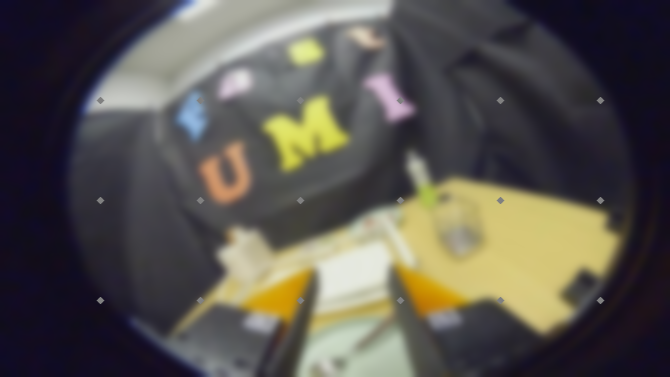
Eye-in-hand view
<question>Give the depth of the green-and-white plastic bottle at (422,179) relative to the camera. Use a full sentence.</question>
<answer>The estimated depth of the green-and-white plastic bottle at (422,179) from the camera is 0.557 meters.</answer>
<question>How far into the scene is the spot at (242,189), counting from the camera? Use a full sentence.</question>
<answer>In this image, the depth of the spot at (242,189) is roughly 0.885 meters.</answer>
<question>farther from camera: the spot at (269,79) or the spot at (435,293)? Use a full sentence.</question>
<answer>In this photo, of the spot at (269,79) and the spot at (435,293), the more distant one is the spot at (269,79).</answer>
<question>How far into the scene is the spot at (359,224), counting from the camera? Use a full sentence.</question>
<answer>Along the camera's viewing axis, the spot at (359,224) is 0.687 meters out.</answer>
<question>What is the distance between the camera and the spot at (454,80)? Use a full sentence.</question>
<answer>Relative to the camera, the spot at (454,80) sits at a depth of 0.731 meters.</answer>
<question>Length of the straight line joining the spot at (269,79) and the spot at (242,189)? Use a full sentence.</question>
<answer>The straight-line distance between the spot at (269,79) and the spot at (242,189) is 0.697 meters.</answer>
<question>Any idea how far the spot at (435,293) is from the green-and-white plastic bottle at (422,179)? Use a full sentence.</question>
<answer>A straight line from the spot at (435,293) to the green-and-white plastic bottle at (422,179) would be 0.531 meters long.</answer>
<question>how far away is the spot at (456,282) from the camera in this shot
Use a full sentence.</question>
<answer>The camera sees the spot at (456,282) at a depth of 0.211 meters.</answer>
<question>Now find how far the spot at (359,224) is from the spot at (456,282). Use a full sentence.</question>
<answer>distance from the spot at (456,282) to the spot at (359,224) is roughly 0.485 meters</answer>
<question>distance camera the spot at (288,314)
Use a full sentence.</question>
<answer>The picture puts the spot at (288,314) at a depth of 0.076 meters.</answer>
